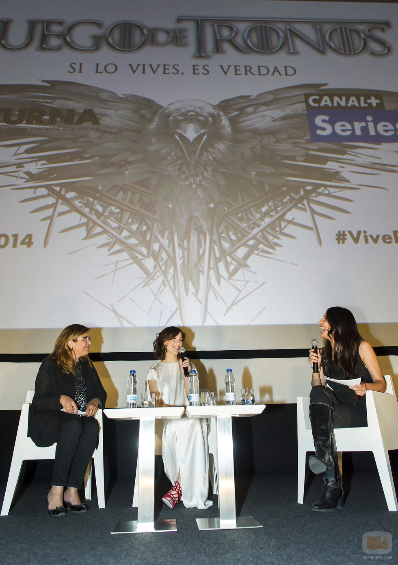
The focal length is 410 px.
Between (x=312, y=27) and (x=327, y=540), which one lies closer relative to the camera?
(x=327, y=540)

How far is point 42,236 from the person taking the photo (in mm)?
3008

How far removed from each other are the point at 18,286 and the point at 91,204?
2.57ft

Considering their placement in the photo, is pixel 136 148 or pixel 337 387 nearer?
pixel 337 387

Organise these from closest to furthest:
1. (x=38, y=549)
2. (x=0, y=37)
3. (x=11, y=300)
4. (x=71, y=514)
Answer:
(x=38, y=549) → (x=71, y=514) → (x=11, y=300) → (x=0, y=37)

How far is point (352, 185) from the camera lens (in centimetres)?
321

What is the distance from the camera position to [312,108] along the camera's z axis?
133 inches

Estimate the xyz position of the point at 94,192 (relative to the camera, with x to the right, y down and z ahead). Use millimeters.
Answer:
(-776, -671, 3066)

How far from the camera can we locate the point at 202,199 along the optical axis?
10.2ft

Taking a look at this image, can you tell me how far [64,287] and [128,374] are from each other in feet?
2.51

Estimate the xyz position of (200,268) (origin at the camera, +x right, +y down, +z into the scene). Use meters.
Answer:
(0.01, -0.10, 3.01)

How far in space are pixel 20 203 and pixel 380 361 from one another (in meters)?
2.86

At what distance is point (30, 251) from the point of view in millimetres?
2980

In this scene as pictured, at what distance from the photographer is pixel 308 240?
10.1ft

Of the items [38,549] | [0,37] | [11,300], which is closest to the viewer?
[38,549]

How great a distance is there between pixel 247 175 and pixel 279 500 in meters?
2.20

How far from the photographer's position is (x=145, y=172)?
3131 mm

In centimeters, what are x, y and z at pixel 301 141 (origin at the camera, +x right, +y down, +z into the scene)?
(81, -113, 329)

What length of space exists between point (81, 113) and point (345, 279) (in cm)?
240

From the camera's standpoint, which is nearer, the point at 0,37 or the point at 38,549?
the point at 38,549

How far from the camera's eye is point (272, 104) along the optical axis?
3.37 m

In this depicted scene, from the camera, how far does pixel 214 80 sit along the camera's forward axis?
3426 millimetres

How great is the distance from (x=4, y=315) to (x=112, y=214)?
1.03 metres
